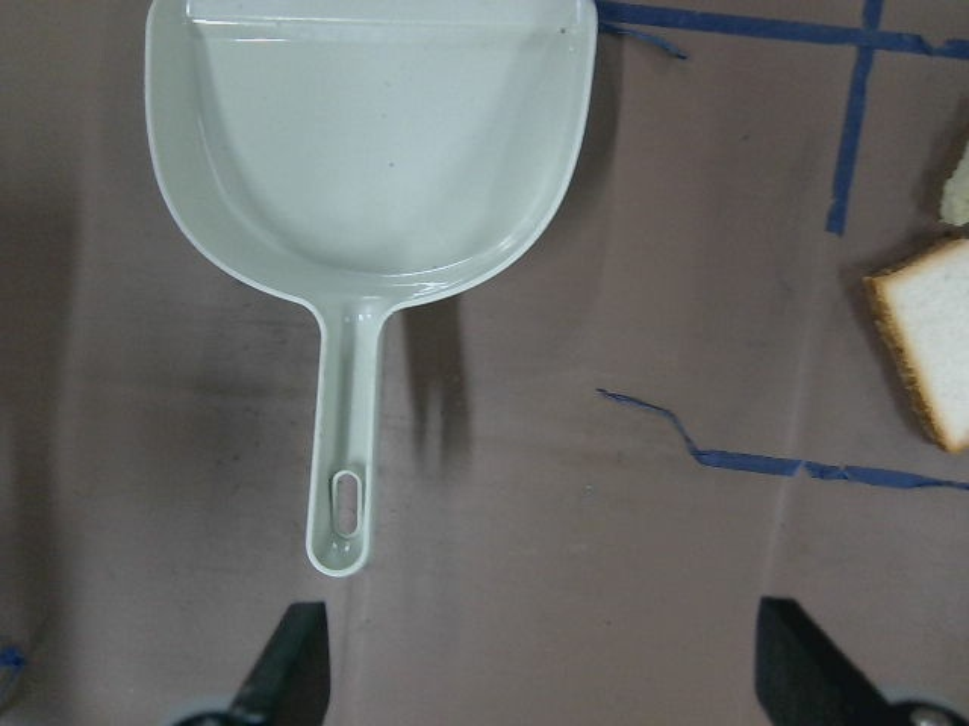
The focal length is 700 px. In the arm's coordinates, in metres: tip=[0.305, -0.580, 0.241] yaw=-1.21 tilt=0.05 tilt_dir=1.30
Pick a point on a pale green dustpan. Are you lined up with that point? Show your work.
Pale green dustpan: pixel (361, 155)
Where the gripper would land: (527, 426)
Offset right in the picture ≈ -0.091 m
Offset up in the picture ≈ 0.156 m
Picture right, in the arm's axes = (cos(yaw), sin(yaw)) = (cos(-1.21), sin(-1.21)) = (0.353, -0.936)
Picture up, in the arm's axes = (-sin(yaw), cos(yaw)) = (0.936, 0.353)
Move = offset right · picture right + offset up · picture up = -0.091 · (0.353, -0.936) + 0.156 · (0.936, 0.353) = (0.114, 0.140) m
Target = tip + move = (0.305, -0.580) + (0.114, 0.140) = (0.419, -0.440) m
Distance to move = √(0.114² + 0.140²) = 0.181 m
Lined up (within 0.02 m)? 0.181 ≥ 0.02, so no
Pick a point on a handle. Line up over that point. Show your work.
Handle: pixel (344, 439)
Where the gripper would land: (527, 426)
Offset right in the picture ≈ -0.089 m
Offset up in the picture ≈ 0.008 m
Picture right, in the arm's axes = (cos(yaw), sin(yaw)) = (cos(-1.21), sin(-1.21)) = (0.353, -0.936)
Picture up, in the arm's axes = (-sin(yaw), cos(yaw)) = (0.936, 0.353)
Move = offset right · picture right + offset up · picture up = -0.089 · (0.353, -0.936) + 0.008 · (0.936, 0.353) = (-0.024, 0.086) m
Target = tip + move = (0.305, -0.580) + (-0.024, 0.086) = (0.281, -0.494) m
Distance to move = √((-0.024)² + 0.086²) = 0.089 m
Lined up before moving (within 0.02 m)? 0.089 ≥ 0.02, so no
